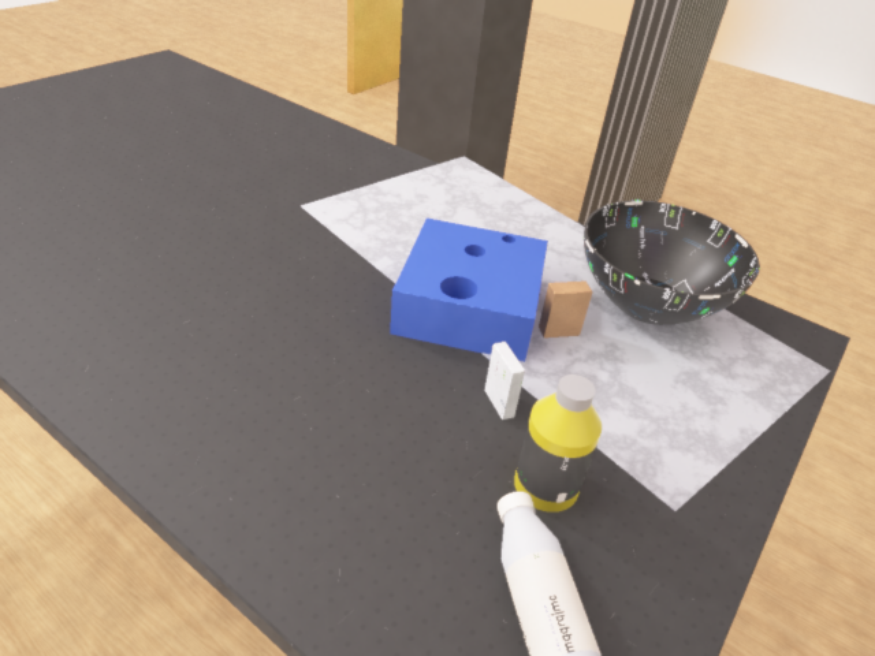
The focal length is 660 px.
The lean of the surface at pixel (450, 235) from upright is 90°.
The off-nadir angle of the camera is 50°.
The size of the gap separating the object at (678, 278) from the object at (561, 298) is 22 mm.
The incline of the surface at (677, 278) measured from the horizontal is 44°.
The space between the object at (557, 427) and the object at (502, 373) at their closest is 55 mm.
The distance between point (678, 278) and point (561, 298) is 227 mm.
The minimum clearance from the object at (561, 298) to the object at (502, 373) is 108 mm.
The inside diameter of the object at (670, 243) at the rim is 202 mm.
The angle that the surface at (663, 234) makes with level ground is 61°.
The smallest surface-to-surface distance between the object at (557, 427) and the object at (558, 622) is 13 mm.
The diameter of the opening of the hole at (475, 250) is 26 mm.
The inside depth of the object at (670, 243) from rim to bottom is 85 mm.
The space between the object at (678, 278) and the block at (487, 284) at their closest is 44 mm.
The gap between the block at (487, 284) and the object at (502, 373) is 51 mm.
